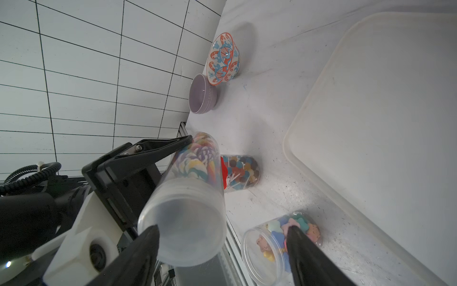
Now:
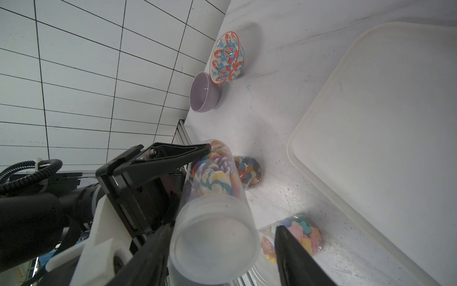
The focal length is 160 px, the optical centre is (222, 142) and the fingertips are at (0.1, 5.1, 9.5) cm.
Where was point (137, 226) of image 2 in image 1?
[125, 219]
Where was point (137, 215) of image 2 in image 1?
[124, 208]
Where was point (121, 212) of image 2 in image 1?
[109, 207]
